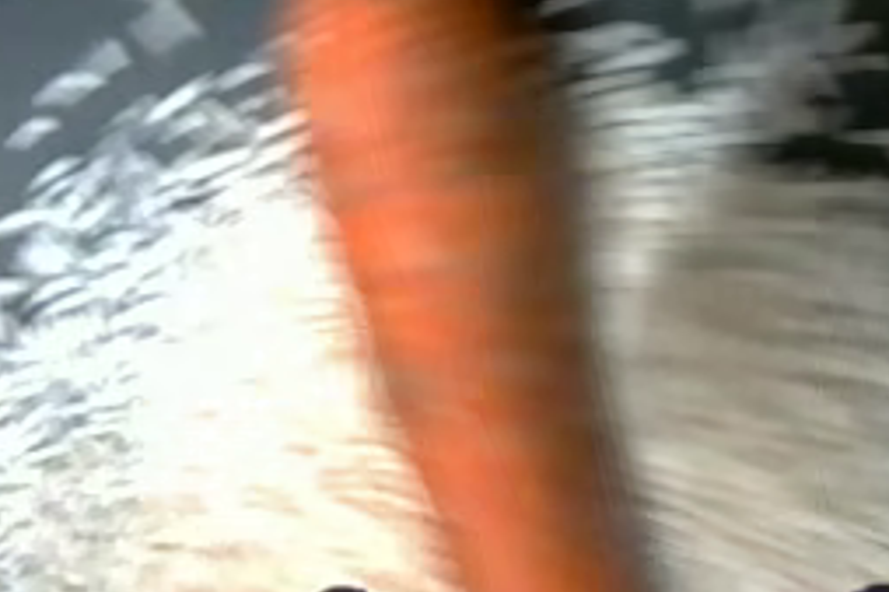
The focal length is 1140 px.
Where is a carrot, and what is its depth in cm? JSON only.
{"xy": [418, 68], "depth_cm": 12.6}
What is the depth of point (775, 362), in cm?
15.4
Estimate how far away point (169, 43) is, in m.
0.152
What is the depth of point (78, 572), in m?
0.164
